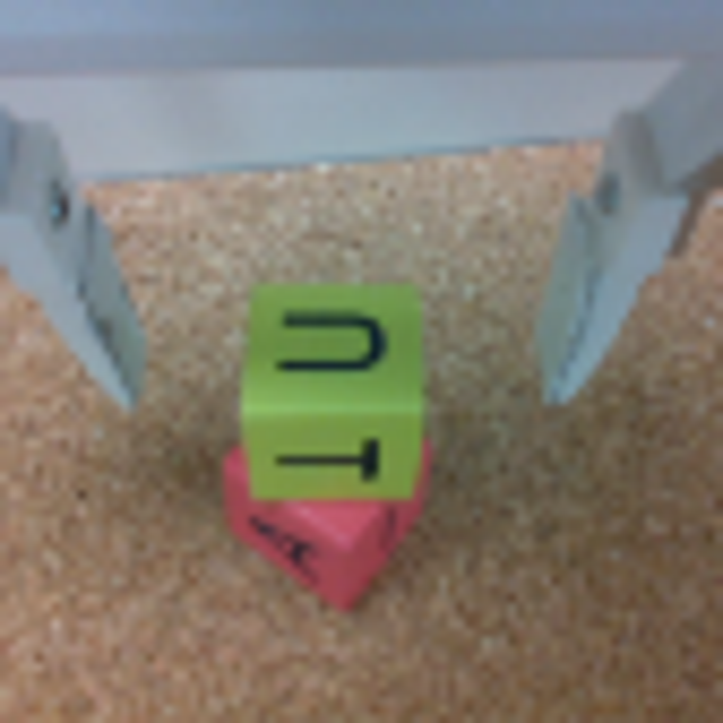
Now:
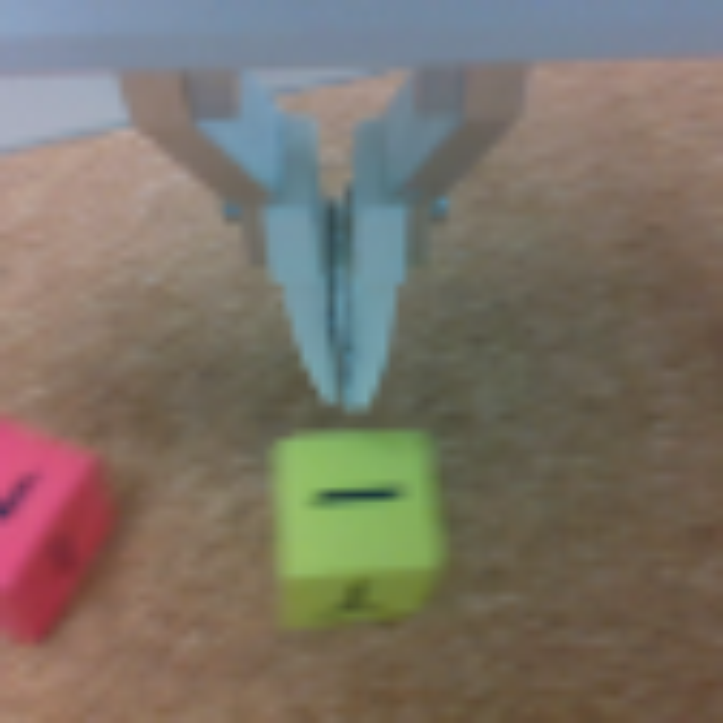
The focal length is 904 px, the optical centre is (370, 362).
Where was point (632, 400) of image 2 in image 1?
out of view
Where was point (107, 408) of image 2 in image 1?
hidden
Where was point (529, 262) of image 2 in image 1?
out of view
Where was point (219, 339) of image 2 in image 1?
[533, 360]
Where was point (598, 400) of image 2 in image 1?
out of view
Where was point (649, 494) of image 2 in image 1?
out of view
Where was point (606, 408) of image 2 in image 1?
out of view
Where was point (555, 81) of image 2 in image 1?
out of view
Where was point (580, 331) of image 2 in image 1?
out of view
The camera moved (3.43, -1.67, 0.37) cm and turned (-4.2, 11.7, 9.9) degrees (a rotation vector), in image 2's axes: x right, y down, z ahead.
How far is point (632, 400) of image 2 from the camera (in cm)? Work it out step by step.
In image 1: out of view, so can't triangulate
Depth ~ 26.2 cm
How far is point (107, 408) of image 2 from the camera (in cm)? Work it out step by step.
In image 1: hidden, so can't triangulate
Depth ~ 24.5 cm
